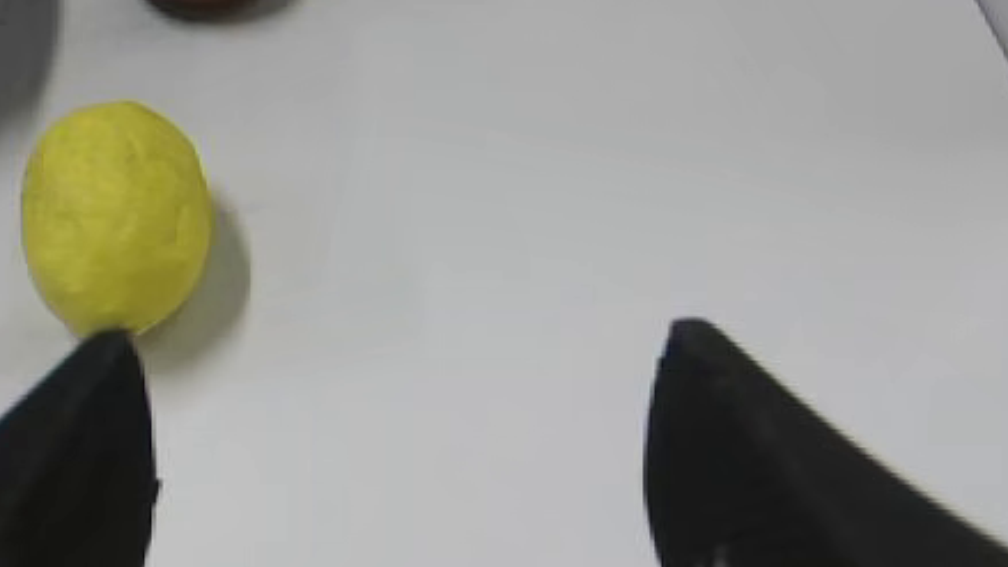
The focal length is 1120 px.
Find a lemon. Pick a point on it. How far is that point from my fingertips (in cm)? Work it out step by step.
Where the fingertips would meet: pixel (407, 421), depth ~ 12.1 cm
Lemon: pixel (115, 193), depth ~ 29.4 cm
Ahead = object depth - fingertip depth = 29.4 - 12.1 = 17.3 cm
Right of the fingertips ~ -7.8 cm
Down from the fingertips ~ -2.3 cm
Straight-line distance = sqrt(ahead**2 + right**2 + down**2) = sqrt(17.3**2 + (-7.8)**2 + (-2.3)**2) = 19.1 cm
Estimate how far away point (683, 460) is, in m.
0.108
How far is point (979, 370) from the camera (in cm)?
31.4
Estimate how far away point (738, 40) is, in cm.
39.1
